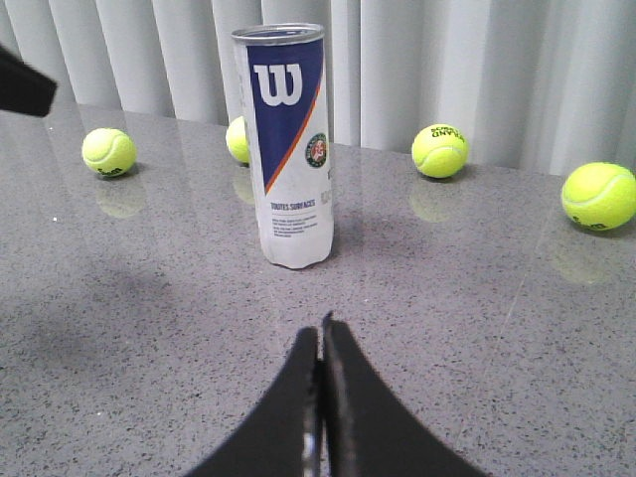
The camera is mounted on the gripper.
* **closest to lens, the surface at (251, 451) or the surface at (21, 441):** surface at (251, 451)
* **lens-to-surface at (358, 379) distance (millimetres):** 87
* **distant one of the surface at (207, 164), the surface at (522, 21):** surface at (207, 164)
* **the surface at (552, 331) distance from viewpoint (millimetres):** 377
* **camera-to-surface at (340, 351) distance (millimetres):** 98
